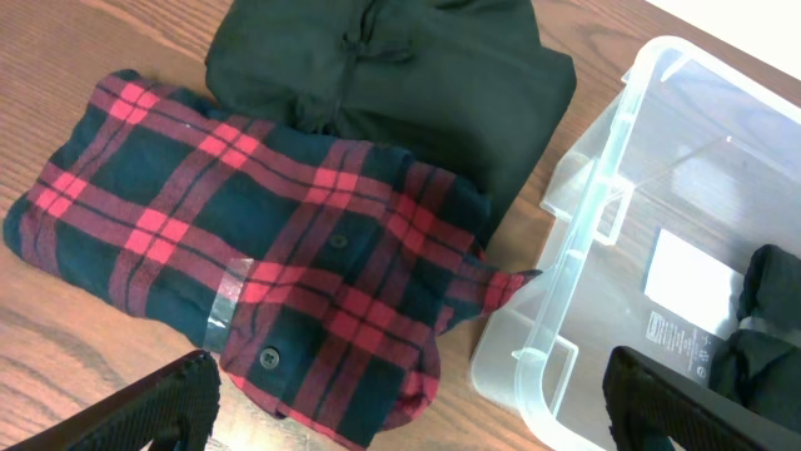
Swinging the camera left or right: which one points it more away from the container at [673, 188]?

left

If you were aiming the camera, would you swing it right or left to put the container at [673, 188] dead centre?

right

